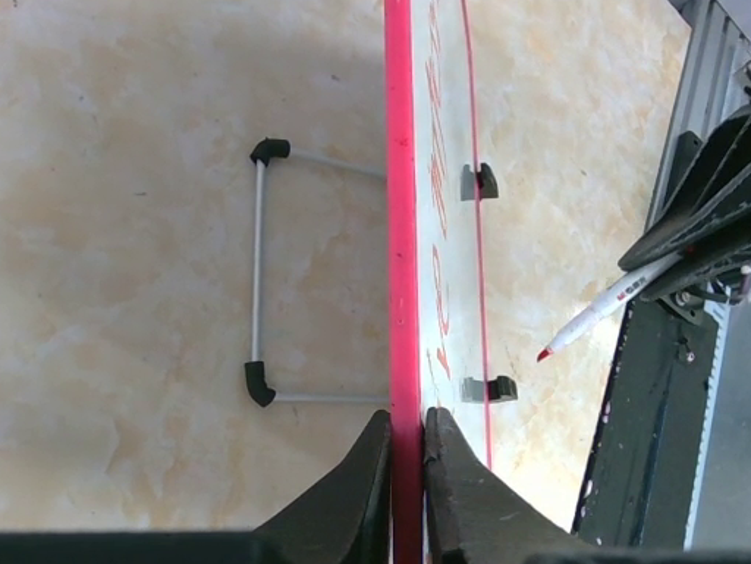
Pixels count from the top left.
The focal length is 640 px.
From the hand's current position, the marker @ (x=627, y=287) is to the right.
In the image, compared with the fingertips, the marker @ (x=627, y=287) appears higher.
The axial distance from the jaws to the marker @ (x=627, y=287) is 11.9 centimetres.
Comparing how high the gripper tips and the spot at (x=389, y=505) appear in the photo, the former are higher.
